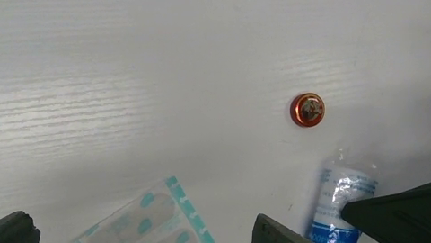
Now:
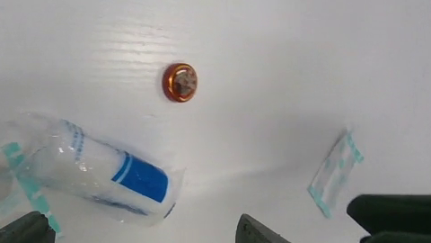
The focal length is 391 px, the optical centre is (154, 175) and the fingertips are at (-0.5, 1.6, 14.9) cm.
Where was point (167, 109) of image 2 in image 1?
[297, 134]
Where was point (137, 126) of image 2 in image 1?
[271, 152]
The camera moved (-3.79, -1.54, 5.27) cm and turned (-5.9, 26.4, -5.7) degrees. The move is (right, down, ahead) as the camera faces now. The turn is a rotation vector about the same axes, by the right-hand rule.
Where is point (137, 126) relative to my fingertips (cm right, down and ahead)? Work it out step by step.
In image 1: (271, 152)
Lens distortion: small
With the camera's turn undone = (271, 152) rotated by (5.9, -26.4, 5.7) degrees = (91, 114)
Shift in x = 91 - 137 = -46 px
Pixels from centre = 91 - 154 = -63 px
Depth = (focal length · move right - pixels from centre · move ahead) / shift = (391 · (-3.79) - (-63) · 5.27) / (-46) = (-1481.89 - (-332.01)) / (-46) = -1149.88 / (-46) = 25.0 cm
Right of the camera = (x - centre x) · depth / focal length = (137 - 154) · 25.0 / 391 = -1.1 cm
Down from the camera = (y - centre y) · depth / focal length = (126 - 175) · 25.0 / 391 = -3.1 cm
From the fingertips = (right, down, depth) - fingertips = (-1.1, -3.1, 25.0) - (-0.5, 1.6, 14.9) = (-0.6, -4.7, 10.1) cm
Would closing now pinch that exact spot? no
